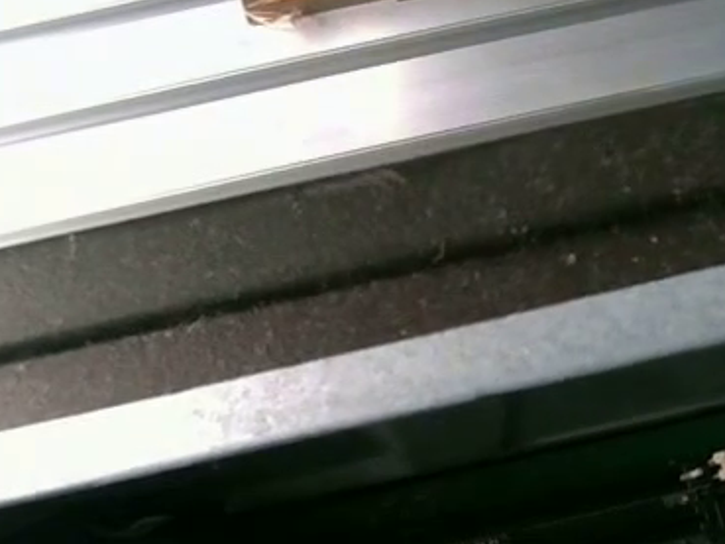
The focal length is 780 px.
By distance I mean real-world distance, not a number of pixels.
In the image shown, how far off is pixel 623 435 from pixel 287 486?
0.085 meters

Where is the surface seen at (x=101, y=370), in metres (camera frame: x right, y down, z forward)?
(-0.018, 0.007, 0.057)

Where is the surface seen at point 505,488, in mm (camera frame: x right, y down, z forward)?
(36, 54, 191)

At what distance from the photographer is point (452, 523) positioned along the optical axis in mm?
190

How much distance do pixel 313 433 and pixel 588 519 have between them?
151 mm

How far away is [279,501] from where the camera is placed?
19.8 cm

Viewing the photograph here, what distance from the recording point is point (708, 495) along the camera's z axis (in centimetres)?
18.1

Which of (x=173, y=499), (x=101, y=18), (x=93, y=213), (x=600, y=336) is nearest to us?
(x=600, y=336)

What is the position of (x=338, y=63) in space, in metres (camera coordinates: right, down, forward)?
(-0.007, -0.070, 0.266)

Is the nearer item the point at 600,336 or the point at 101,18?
the point at 600,336

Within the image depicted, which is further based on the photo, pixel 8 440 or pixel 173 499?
pixel 173 499

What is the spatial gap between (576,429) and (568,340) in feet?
0.455

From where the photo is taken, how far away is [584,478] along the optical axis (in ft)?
0.618

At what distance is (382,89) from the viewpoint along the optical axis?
0.261 metres

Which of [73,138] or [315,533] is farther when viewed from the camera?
[73,138]

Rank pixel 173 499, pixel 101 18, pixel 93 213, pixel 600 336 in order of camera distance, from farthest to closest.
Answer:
1. pixel 101 18
2. pixel 93 213
3. pixel 173 499
4. pixel 600 336

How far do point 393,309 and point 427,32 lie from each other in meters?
0.227

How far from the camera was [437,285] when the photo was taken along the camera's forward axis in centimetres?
5.6

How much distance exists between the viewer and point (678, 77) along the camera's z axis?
0.247 meters

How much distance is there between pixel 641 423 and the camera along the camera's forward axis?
0.190 m

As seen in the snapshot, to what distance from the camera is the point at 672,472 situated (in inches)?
7.29

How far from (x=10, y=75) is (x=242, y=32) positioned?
0.269ft
